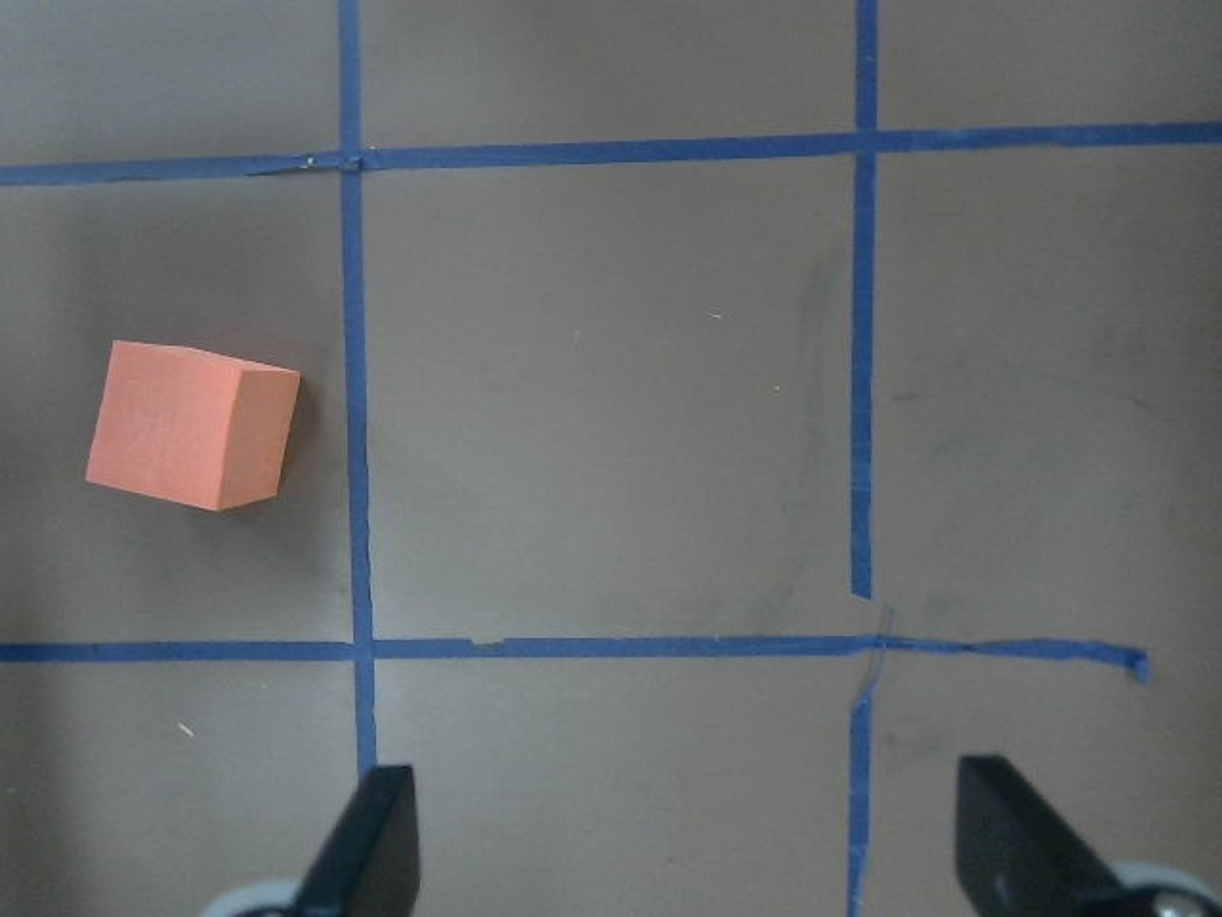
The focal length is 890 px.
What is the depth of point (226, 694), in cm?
44.5
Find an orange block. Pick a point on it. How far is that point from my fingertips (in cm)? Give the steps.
Where the fingertips would meet: pixel (680, 781), depth ≈ 16.0 cm
Orange block: pixel (193, 421), depth ≈ 37.3 cm
Ahead = object depth − fingertip depth = 37.3 − 16.0 = 21.3 cm
Right of the fingertips ≈ -18.9 cm
Down from the fingertips ≈ -7.5 cm
Total distance = √(ahead² + right² + down²) = √(21.3² + (-18.9)² + (-7.5)²) = 29.4 cm
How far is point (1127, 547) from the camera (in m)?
0.419
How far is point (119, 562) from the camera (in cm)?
44.3
